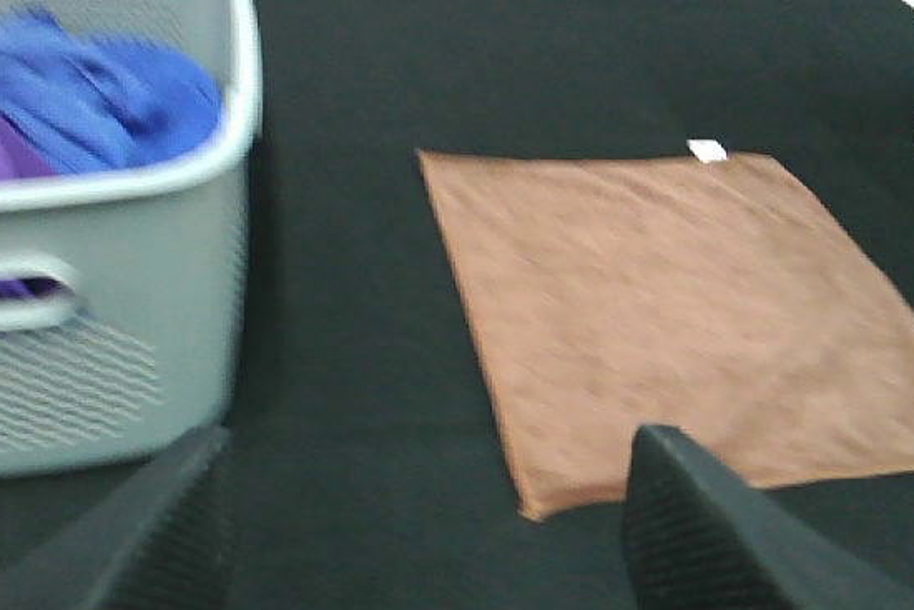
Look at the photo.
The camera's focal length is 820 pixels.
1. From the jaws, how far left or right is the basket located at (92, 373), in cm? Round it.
Approximately 12 centimetres to the left.
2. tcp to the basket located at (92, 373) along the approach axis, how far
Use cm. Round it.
That'd be 16 centimetres.
